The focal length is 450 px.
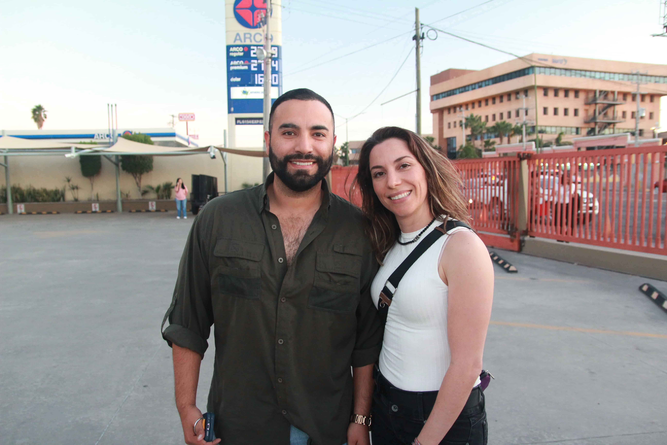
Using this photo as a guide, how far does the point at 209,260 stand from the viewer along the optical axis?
1.87 meters

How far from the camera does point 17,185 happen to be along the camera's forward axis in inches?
912

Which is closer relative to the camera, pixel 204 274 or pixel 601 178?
pixel 204 274

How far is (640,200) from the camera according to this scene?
6.91 metres

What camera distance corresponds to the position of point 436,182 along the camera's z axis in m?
1.83

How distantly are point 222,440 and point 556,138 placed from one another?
3051 inches

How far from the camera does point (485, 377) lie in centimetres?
179

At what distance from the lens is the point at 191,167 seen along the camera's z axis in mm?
24250

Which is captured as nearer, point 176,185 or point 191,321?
point 191,321

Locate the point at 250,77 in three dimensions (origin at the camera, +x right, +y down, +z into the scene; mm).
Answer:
(-5179, -8964, 27688)

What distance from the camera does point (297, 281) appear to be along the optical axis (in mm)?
1787

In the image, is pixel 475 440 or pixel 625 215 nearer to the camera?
pixel 475 440

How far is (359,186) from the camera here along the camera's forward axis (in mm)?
2205

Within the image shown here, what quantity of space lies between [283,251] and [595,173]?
283 inches

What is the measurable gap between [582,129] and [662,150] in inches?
3188

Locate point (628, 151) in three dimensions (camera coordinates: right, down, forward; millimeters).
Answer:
(4490, -1075, 6793)

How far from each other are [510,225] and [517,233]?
24cm

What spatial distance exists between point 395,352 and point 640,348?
3584 mm

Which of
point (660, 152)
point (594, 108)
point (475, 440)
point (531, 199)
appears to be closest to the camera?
point (475, 440)

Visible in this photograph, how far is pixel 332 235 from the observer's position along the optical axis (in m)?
1.92

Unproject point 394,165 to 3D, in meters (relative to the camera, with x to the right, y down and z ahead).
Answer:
(0.25, -0.23, 1.84)

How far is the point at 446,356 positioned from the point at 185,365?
1081 millimetres

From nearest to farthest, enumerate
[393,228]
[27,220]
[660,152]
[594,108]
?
[393,228] → [660,152] → [27,220] → [594,108]
